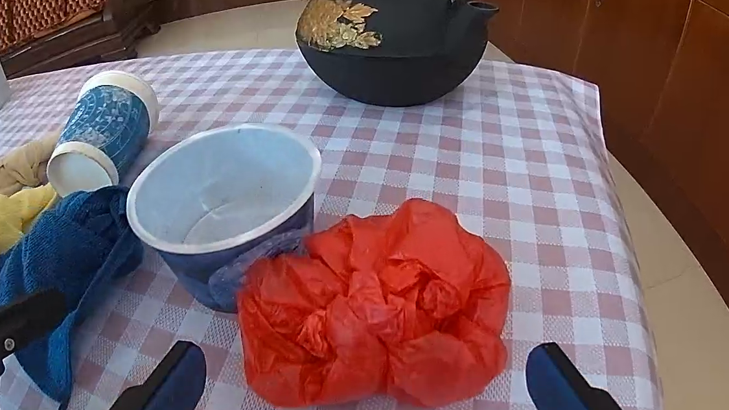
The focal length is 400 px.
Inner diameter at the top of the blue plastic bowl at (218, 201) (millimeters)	76
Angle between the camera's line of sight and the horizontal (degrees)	43
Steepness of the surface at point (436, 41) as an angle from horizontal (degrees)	70
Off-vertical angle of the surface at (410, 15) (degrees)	42
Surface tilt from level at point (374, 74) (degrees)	67
